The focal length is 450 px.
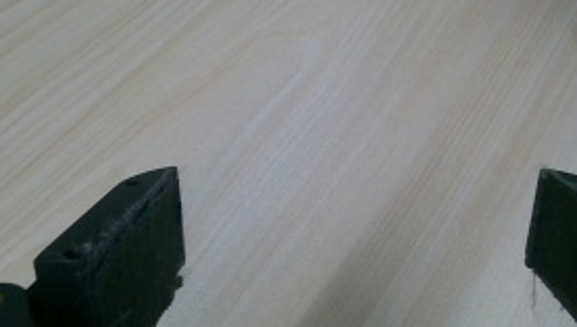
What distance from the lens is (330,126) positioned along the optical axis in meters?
0.189

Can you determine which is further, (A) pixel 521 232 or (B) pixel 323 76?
(B) pixel 323 76

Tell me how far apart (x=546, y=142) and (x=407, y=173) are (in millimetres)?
63

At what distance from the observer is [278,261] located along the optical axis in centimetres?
16.3

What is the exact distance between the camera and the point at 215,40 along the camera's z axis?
0.213 meters

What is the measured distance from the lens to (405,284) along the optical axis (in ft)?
0.519

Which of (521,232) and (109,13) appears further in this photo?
(109,13)

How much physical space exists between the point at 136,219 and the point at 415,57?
16.5 centimetres

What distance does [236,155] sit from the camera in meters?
0.184

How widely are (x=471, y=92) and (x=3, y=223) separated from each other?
7.74 inches

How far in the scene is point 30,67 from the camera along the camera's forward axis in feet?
0.681

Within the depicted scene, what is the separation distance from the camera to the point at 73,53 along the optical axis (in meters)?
0.211

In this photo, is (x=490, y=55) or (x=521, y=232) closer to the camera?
(x=521, y=232)

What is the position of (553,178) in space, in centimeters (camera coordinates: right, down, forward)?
(5.2, 0.3, 8.5)

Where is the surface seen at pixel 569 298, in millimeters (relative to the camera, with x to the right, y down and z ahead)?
(53, 26, 82)

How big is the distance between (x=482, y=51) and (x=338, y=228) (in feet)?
0.369

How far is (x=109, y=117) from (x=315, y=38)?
98 mm

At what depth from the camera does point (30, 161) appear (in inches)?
7.30

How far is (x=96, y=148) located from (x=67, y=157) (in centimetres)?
1.1

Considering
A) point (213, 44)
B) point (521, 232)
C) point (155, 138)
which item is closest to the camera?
point (521, 232)

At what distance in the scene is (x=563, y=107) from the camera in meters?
0.191

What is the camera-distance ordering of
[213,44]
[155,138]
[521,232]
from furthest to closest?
[213,44] > [155,138] > [521,232]

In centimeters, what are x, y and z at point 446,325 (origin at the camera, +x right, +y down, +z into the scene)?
(5.4, 5.6, 15.1)
